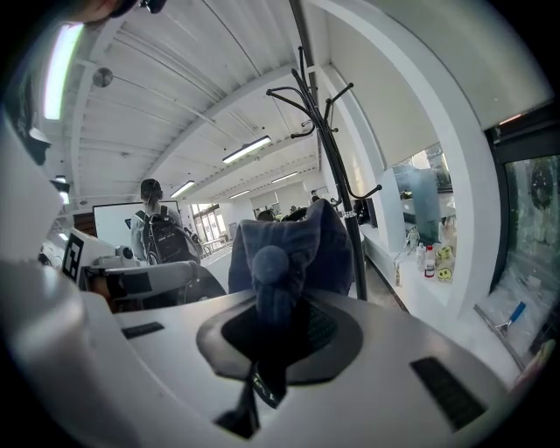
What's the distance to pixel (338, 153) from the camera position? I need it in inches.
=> around 18.5 in
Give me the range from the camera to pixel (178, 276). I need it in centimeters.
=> around 11.1 cm
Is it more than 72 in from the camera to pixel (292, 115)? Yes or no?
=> yes
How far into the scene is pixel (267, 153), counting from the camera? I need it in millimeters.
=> around 3391 mm
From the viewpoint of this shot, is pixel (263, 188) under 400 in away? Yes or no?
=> yes
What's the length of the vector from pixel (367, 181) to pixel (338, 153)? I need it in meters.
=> around 1.011 m
